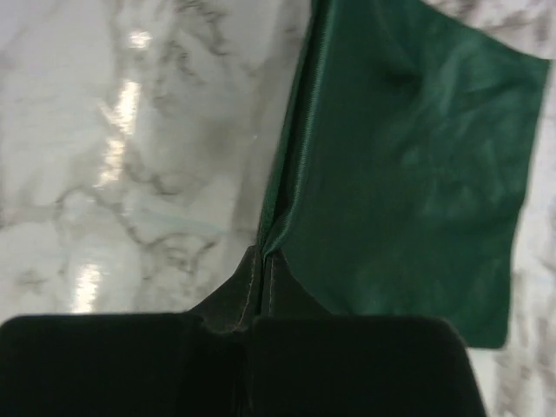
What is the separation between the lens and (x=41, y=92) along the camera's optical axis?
0.22 m

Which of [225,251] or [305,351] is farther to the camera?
[225,251]

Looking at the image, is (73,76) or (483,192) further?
(483,192)

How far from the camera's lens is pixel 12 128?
0.21 metres

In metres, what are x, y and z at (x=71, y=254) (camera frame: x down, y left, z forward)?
(0.028, 0.132, 0.214)

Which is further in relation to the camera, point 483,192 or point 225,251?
point 483,192

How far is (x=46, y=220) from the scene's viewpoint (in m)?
0.21

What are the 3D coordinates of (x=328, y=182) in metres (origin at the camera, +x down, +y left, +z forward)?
(-0.020, -0.035, 0.245)

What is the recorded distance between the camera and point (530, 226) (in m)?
0.28

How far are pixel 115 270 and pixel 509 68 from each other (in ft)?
1.13

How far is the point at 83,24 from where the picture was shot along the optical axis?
0.22 metres

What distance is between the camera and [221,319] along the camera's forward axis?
0.248ft

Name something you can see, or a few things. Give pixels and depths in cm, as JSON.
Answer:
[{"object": "napkin", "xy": [408, 174], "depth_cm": 26.1}]

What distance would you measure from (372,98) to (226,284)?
8.18 inches

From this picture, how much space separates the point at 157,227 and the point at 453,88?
0.25 meters

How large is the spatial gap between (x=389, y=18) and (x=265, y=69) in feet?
0.35

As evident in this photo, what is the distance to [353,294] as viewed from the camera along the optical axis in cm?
24.8

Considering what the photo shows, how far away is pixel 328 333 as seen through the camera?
0.03 meters
